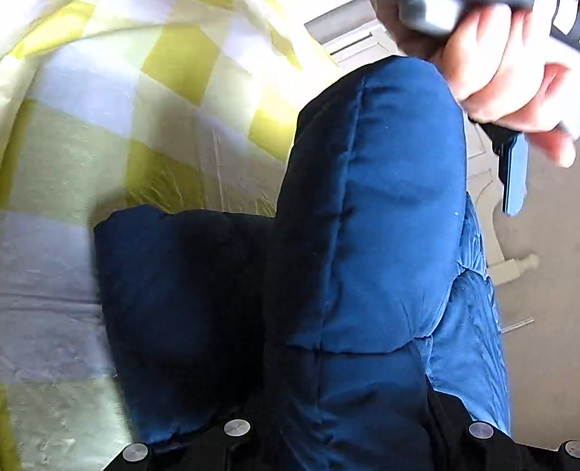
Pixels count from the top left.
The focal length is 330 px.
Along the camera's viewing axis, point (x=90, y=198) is one hundred twenty-three millimetres out.
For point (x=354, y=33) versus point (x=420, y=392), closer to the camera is point (x=420, y=392).
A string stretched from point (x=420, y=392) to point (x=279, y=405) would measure thirty-nine millimetres.
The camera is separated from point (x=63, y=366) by eighty-seven millimetres.
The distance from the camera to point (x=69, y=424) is seventy-eight millimetres.
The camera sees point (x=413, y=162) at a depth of eighty-seven millimetres.
